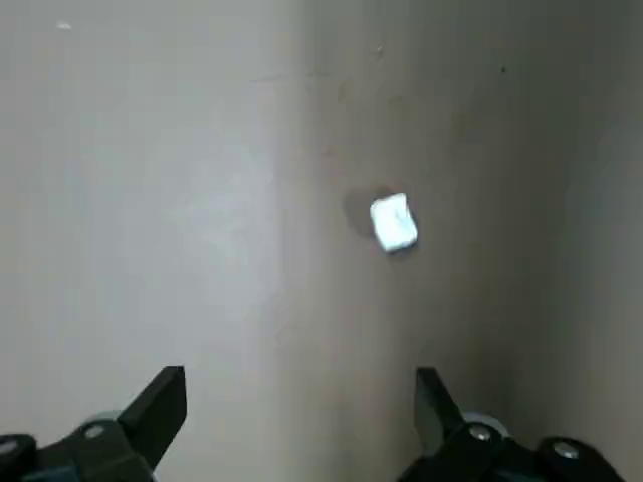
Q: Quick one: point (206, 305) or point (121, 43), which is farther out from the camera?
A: Point (206, 305).
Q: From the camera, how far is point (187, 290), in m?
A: About 0.364 metres.
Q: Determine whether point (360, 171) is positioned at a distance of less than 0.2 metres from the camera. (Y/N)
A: N.
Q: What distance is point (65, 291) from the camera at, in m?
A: About 0.363 metres.
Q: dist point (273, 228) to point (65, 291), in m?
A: About 0.207 metres.
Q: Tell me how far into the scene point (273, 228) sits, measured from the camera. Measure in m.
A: About 0.349 metres.
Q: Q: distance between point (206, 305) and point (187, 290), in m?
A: About 0.023 metres.
